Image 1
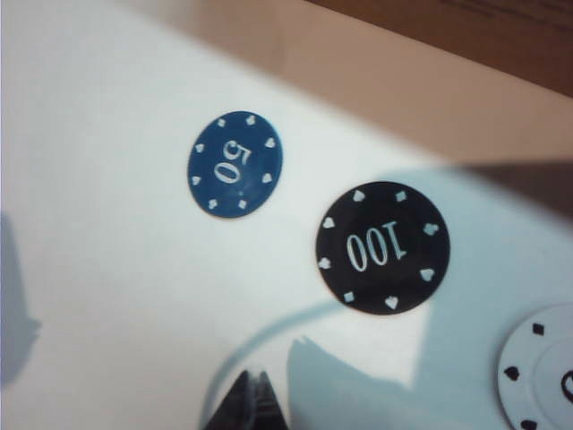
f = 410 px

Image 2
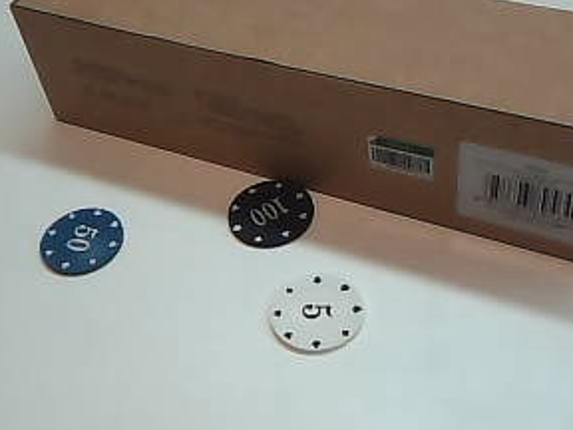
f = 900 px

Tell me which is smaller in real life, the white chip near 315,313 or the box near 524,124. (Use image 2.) the white chip
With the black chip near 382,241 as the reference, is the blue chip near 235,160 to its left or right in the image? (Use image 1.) left
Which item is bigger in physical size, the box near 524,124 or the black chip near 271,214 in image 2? the box
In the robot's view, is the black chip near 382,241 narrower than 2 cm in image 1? no
